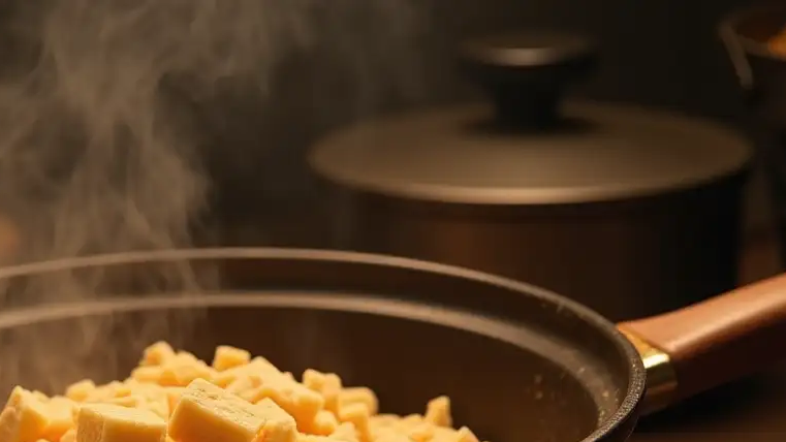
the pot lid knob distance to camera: 114.5 centimeters.
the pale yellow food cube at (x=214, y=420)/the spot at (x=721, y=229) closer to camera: The pale yellow food cube at (x=214, y=420).
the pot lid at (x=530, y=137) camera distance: 116.1 centimeters.
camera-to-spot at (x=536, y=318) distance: 90.5 centimeters.
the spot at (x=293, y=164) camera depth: 144.8 centimeters.
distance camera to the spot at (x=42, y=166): 137.4 centimeters.
